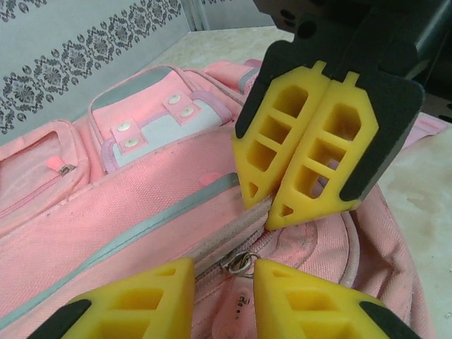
Query: If a waterline drawn on the image rose steadily from its bottom edge, which of the round snap at x=174, y=99 or the grey reflective strip at x=229, y=180 would it reach last?
Result: the round snap
Query: Suppose the grey reflective strip at x=229, y=180 and the round snap at x=174, y=99 were shifted, keeping their distances from the camera, so it looked straight through both. Which would be at the back, the grey reflective strip at x=229, y=180 or the round snap at x=174, y=99?
Result: the round snap
